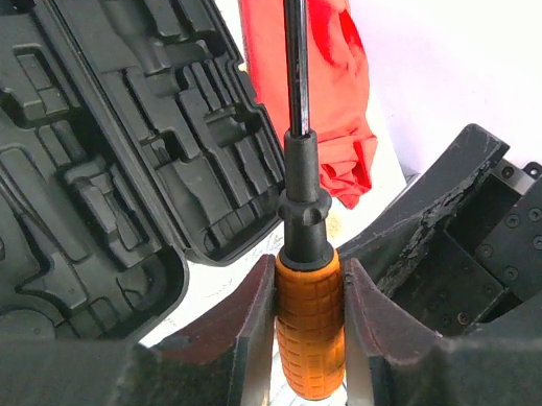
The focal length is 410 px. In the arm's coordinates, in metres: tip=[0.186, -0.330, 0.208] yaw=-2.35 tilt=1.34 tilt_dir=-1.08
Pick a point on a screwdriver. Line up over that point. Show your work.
Screwdriver: pixel (309, 280)
Spot straight below the gripper: (89, 299)
Gap right in the picture ≈ -0.018 m (as if seen from straight overhead; perspective puts the point's pixel right of the landing spot)
Gap up in the picture ≈ -0.009 m (as if seen from straight overhead; perspective puts the point's pixel above the landing spot)
Picture right, in the arm's axes = (cos(yaw), sin(yaw)) = (cos(-2.35), sin(-2.35)) = (-0.703, -0.711)
Picture up, in the arm's axes = (-sin(yaw), cos(yaw)) = (0.711, -0.703)
Move = gap right × picture right + gap up × picture up = -0.018 × (-0.703, -0.711) + (-0.009) × (0.711, -0.703) = (0.006, 0.019) m
Goal = tip + move = (0.186, -0.330) + (0.006, 0.019) = (0.192, -0.311) m
Length of the move = √(0.006² + 0.019²) = 0.01992 m
Lined up before moving (within 0.02 m)? 0.01992 < 0.02, so yes
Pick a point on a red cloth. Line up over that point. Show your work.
Red cloth: pixel (336, 57)
Spot straight below the gripper: (89, 299)
Gap right in the picture ≈ 0.241 m
Gap up in the picture ≈ 0.328 m
Picture right, in the arm's axes = (cos(yaw), sin(yaw)) = (cos(-2.35), sin(-2.35)) = (-0.703, -0.711)
Picture up, in the arm's axes = (-sin(yaw), cos(yaw)) = (0.711, -0.703)
Move = gap right × picture right + gap up × picture up = 0.241 × (-0.703, -0.711) + 0.328 × (0.711, -0.703) = (0.064, -0.402) m
Goal = tip + move = (0.186, -0.330) + (0.064, -0.402) = (0.250, -0.732) m
Length of the move = √(0.064² + (-0.402)²) = 0.407 m
Lined up before moving (within 0.02 m)? 0.407 ≥ 0.02, so no
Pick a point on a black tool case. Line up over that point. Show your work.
Black tool case: pixel (133, 157)
Spot straight below the gripper: (89, 299)
Gap right in the picture ≈ 0.007 m
Gap up in the picture ≈ 0.097 m
Picture right, in the arm's axes = (cos(yaw), sin(yaw)) = (cos(-2.35), sin(-2.35)) = (-0.703, -0.711)
Picture up, in the arm's axes = (-sin(yaw), cos(yaw)) = (0.711, -0.703)
Move = gap right × picture right + gap up × picture up = 0.007 × (-0.703, -0.711) + 0.097 × (0.711, -0.703) = (0.064, -0.073) m
Goal = tip + move = (0.186, -0.330) + (0.064, -0.073) = (0.250, -0.403) m
Length of the move = √(0.064² + (-0.073)²) = 0.097 m
Lined up before moving (within 0.02 m)? 0.097 ≥ 0.02, so no
